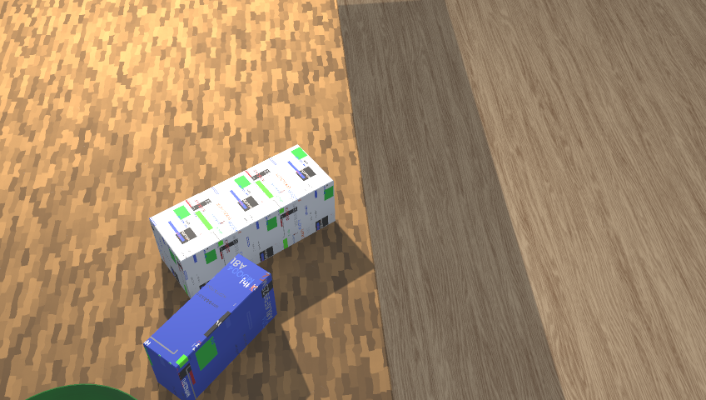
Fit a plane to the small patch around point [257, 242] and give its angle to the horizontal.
90°

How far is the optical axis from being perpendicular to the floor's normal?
48°

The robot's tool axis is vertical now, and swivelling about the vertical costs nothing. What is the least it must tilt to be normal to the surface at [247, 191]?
0°

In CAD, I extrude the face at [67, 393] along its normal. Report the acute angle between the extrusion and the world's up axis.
87°

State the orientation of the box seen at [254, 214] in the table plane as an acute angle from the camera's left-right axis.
36°

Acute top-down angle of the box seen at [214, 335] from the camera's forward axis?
37°

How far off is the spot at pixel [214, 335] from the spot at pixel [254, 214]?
17.9 centimetres

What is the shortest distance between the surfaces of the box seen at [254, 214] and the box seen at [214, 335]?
3.3 centimetres

